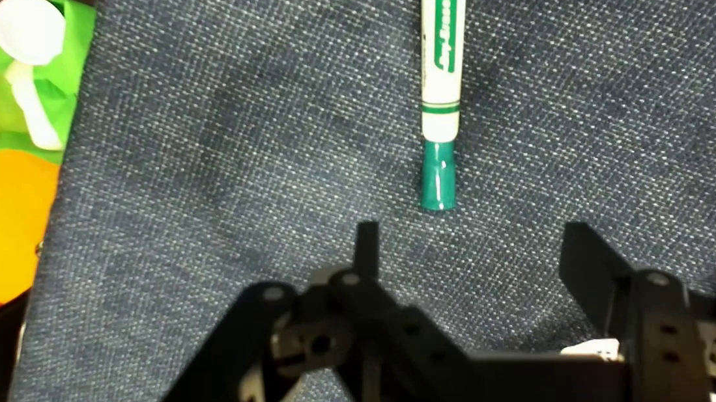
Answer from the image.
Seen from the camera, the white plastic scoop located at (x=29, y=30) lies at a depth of 73.8 cm.
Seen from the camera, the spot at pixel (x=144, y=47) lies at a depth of 23.0 cm.
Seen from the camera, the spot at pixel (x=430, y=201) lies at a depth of 24.1 cm.
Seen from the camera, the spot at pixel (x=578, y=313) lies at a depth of 26.7 cm.
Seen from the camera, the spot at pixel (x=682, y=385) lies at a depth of 7.6 cm.
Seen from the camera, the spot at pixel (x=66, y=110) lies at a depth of 77.5 cm.
